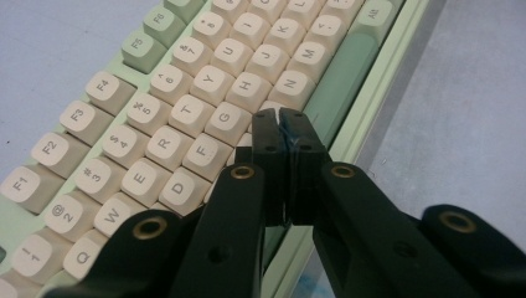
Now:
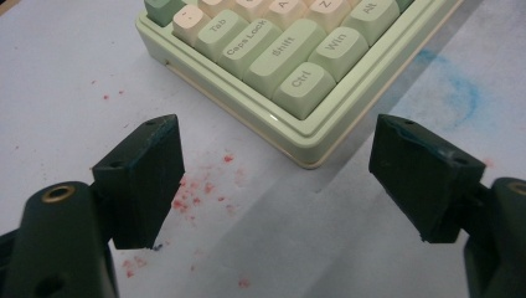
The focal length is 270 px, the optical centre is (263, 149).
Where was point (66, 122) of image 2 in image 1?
out of view
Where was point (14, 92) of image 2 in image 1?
out of view
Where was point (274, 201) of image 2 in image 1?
out of view
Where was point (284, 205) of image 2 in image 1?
out of view
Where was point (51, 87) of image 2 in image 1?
out of view
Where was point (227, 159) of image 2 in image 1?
out of view
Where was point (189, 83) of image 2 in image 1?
out of view
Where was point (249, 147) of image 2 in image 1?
out of view
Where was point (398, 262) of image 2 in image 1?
out of view
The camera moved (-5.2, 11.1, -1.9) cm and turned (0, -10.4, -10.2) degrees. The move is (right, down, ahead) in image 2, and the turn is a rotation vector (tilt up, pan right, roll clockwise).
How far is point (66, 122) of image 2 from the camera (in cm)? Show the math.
In image 1: out of view, so can't triangulate
Depth ≈ 18.4 cm
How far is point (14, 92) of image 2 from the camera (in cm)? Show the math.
In image 1: out of view, so can't triangulate
Depth ≈ 21.7 cm
